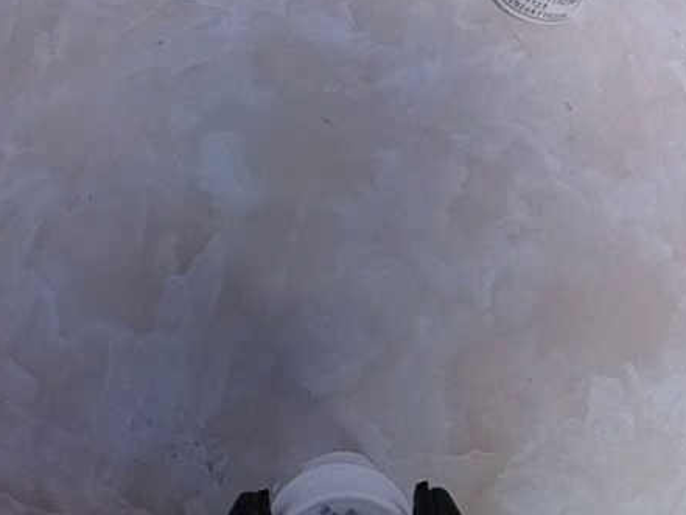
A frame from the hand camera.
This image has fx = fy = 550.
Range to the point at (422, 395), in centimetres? 14 cm.
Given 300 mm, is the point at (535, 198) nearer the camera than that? Yes.
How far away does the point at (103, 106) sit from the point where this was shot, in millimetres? 149 mm.
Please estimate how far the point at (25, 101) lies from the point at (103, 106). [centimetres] 3 cm.
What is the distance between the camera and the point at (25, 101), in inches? 6 in.
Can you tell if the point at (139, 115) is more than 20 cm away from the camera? No.
